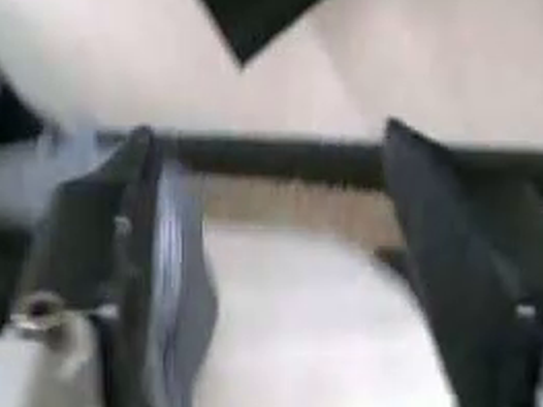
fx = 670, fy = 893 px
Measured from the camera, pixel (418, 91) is 21.0 inches away.
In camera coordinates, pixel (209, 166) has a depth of 29.4 inches.
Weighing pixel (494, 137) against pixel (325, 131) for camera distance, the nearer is pixel (494, 137).
